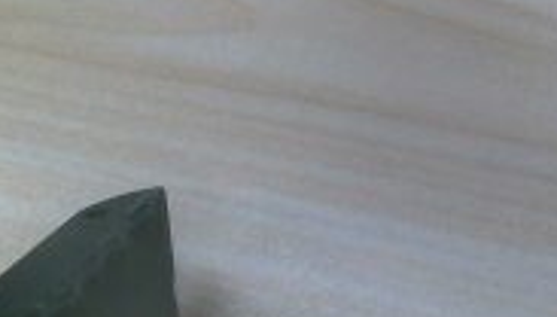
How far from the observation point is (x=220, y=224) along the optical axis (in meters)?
0.112

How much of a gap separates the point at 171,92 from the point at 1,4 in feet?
0.143

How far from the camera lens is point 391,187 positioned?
110 mm

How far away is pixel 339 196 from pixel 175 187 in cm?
2.8

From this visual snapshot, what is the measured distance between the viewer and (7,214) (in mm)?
118

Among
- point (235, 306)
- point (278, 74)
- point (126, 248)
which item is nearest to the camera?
point (126, 248)

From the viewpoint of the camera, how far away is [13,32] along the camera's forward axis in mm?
139

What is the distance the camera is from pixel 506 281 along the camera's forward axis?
0.099 meters

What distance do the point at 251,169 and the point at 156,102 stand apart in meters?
0.023

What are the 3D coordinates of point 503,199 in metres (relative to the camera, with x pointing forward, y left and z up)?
(0.106, -0.038, -0.007)

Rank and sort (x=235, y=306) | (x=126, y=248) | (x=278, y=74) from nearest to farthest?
1. (x=126, y=248)
2. (x=235, y=306)
3. (x=278, y=74)

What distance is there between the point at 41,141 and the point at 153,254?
5.4 centimetres

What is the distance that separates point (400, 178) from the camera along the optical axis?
0.364 feet

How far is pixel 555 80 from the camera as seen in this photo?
0.117 m

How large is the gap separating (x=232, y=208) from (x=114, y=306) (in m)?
0.043

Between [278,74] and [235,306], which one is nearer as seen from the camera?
[235,306]

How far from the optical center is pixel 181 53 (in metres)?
0.131

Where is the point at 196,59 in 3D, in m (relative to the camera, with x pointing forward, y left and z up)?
(0.130, 0.015, 0.019)

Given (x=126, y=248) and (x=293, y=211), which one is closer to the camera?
(x=126, y=248)

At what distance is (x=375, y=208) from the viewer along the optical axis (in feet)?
0.357

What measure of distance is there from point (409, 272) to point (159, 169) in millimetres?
47

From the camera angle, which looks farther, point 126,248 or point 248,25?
point 248,25

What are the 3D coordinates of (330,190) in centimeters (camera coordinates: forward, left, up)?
(11.2, -0.9, -0.5)
